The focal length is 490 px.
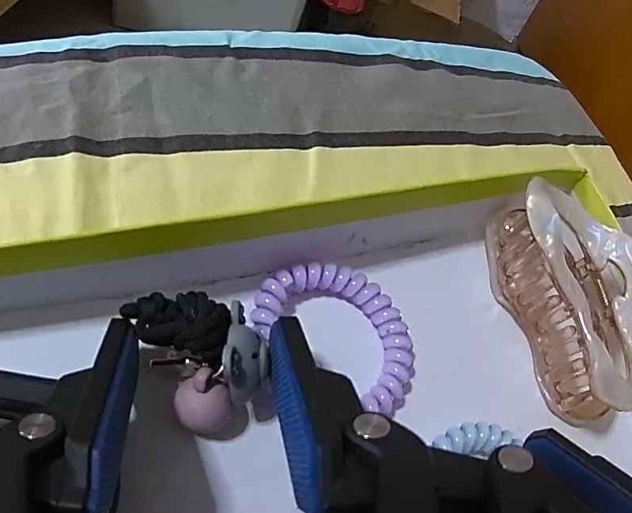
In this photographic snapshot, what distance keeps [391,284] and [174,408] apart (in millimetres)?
83

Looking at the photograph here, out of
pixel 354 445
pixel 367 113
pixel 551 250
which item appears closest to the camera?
pixel 354 445

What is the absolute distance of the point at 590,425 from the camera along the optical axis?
0.564ft

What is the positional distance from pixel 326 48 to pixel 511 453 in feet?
0.671

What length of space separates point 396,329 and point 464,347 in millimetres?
32

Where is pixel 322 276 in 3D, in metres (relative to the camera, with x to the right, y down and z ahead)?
(0.002, 0.006, 0.153)

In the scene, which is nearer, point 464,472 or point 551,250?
point 464,472

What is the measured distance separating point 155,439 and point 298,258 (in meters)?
0.068

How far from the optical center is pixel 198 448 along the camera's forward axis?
12.2 centimetres

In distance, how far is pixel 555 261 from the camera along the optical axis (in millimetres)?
152

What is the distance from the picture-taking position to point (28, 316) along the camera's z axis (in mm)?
118

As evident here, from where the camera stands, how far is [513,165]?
23.3cm

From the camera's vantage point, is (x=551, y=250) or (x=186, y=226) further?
(x=551, y=250)

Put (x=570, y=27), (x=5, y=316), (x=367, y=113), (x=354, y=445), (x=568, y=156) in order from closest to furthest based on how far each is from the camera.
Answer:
1. (x=354, y=445)
2. (x=5, y=316)
3. (x=367, y=113)
4. (x=568, y=156)
5. (x=570, y=27)

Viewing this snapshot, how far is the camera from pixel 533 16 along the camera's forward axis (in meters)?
1.165

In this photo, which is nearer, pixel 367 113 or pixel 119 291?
pixel 119 291

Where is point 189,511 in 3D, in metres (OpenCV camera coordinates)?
(-0.029, 0.067, 0.113)

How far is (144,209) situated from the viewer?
153 mm

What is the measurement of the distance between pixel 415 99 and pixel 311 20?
2.771ft

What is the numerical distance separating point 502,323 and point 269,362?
0.097 metres

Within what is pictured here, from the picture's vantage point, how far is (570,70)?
0.954 m

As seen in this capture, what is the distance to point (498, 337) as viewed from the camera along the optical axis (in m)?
0.175

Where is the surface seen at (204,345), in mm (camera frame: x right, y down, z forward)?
(-27, 22, 119)
